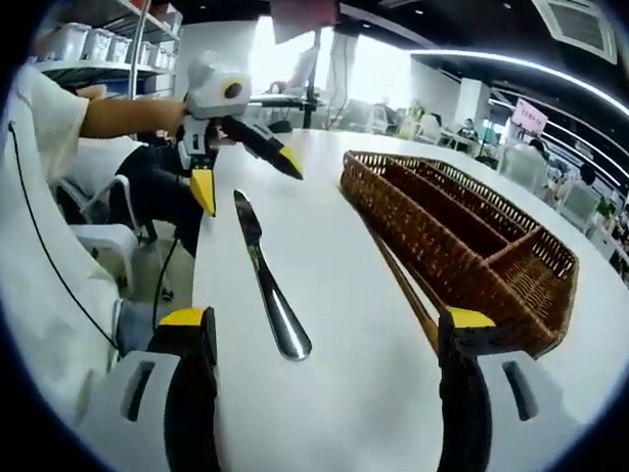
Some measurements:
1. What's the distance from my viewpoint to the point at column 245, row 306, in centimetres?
Maybe 14.0 cm.
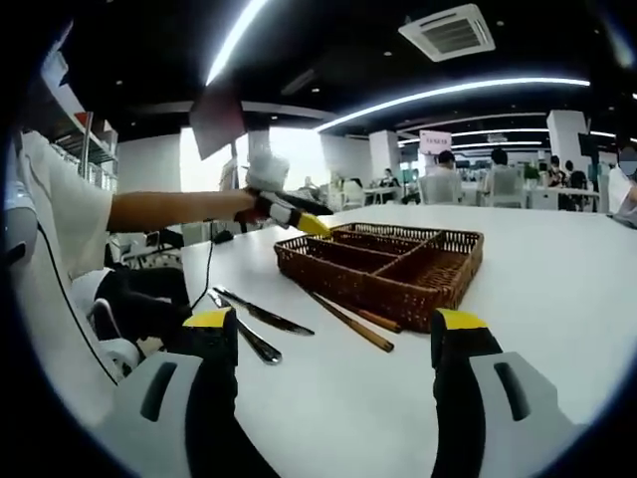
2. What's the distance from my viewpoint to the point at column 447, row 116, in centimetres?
Maybe 405.2 cm.
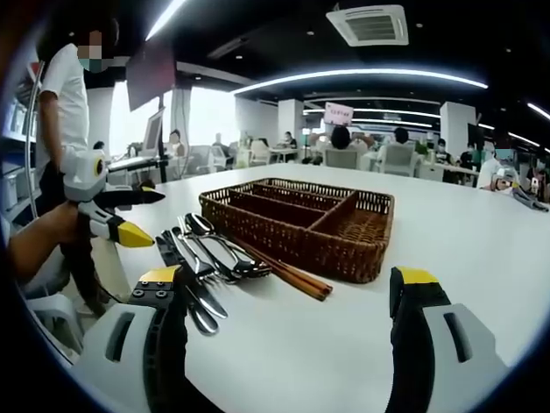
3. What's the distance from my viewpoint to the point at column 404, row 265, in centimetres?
Maybe 21.0 cm.
